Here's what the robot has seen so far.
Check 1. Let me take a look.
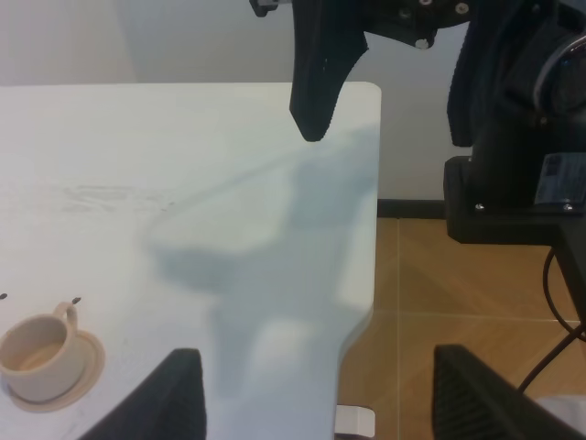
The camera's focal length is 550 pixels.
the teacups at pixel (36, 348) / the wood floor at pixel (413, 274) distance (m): 1.094
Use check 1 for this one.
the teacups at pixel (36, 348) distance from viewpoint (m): 0.395
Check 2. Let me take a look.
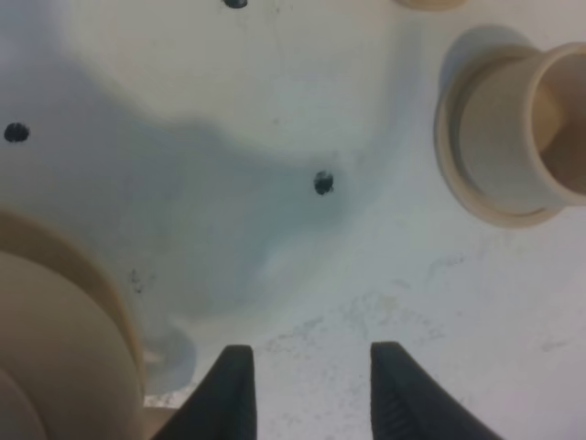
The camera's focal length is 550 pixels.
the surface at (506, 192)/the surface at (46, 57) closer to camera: surface at (46, 57)
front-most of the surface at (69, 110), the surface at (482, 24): surface at (69, 110)
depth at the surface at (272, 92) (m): 0.191
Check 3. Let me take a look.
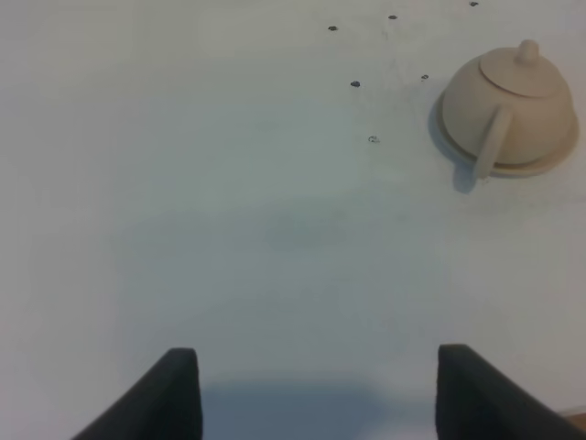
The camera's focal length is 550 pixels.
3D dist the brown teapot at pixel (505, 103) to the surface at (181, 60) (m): 0.258
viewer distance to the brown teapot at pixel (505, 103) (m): 0.355
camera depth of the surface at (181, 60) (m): 0.462
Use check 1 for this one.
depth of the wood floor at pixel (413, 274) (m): 1.382
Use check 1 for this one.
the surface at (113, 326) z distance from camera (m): 0.415
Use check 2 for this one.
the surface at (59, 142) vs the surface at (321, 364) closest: surface at (59, 142)
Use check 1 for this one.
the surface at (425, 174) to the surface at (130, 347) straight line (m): 1.073
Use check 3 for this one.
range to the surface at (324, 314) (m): 0.331
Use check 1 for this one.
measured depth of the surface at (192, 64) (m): 1.124
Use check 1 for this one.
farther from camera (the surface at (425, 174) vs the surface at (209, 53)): surface at (425, 174)
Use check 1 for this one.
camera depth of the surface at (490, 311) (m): 1.292
